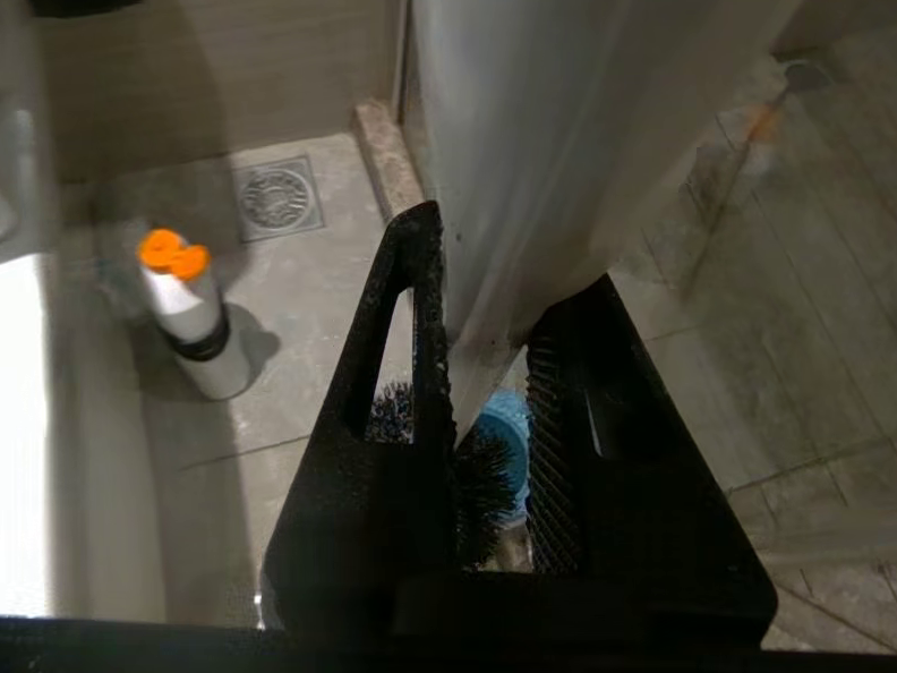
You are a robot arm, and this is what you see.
(1) Do you know how wide the floor drain at (278, 204) is?
(A) 5.3 centimetres (B) 9.3 centimetres
Solution: (B) 9.3 centimetres
